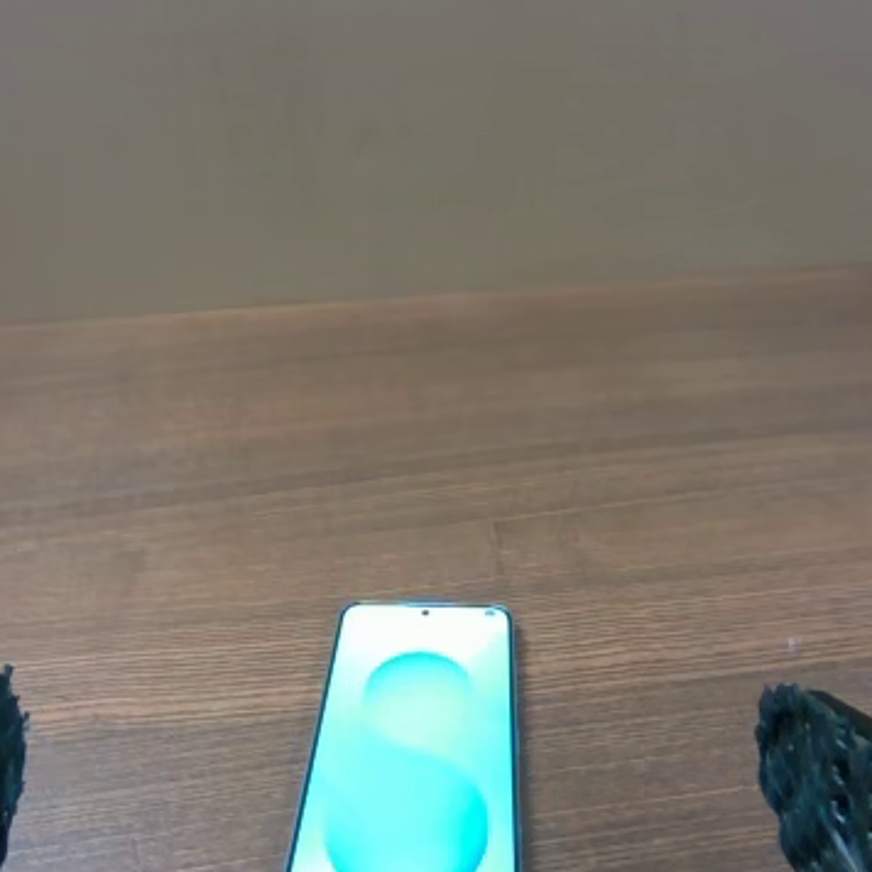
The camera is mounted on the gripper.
Q1. Determine whether the phone near column 415, row 745 is within 10cm of the end-effector fingertips.
A1. No

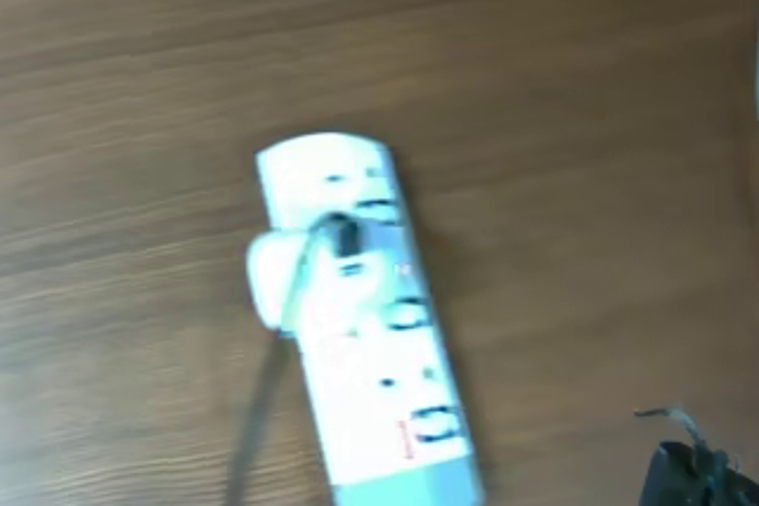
Q2. Determine whether the socket near column 370, row 341 is within 69cm of the end-effector fingertips.
A2. Yes

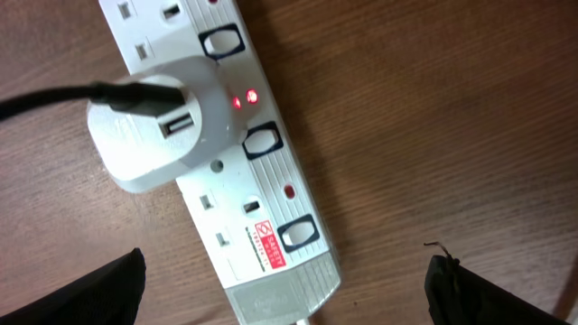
Q3. Determine whether the socket near column 262, row 162 is within 9cm of the end-effector fingertips.
A3. Yes

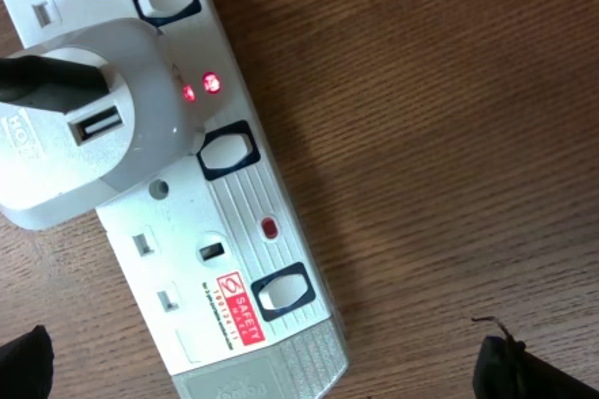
Q4. Determine whether the socket near column 241, row 278 is within 2.5cm of the end-effector fingertips.
A4. No

